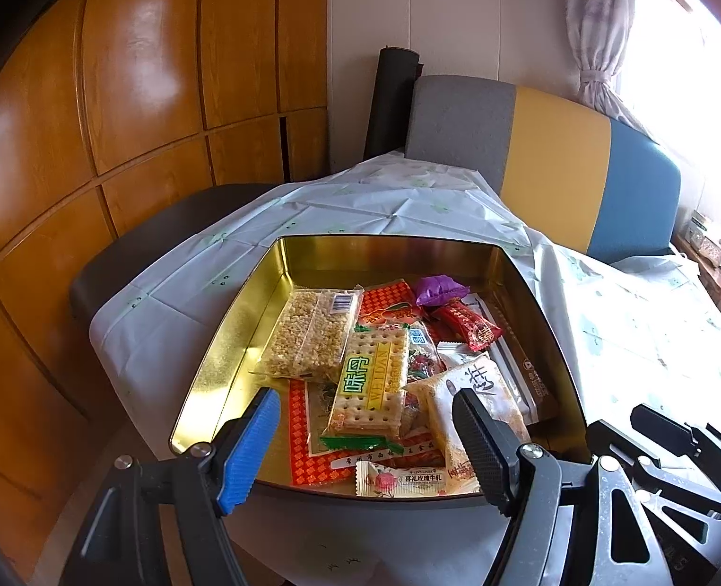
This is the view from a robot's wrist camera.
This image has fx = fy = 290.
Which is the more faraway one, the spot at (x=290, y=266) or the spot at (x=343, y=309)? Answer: That would be the spot at (x=290, y=266).
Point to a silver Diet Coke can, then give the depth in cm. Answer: This image doesn't seem to have a silver Diet Coke can in it.
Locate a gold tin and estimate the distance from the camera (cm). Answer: (x=226, y=356), 23 centimeters
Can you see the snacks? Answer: yes
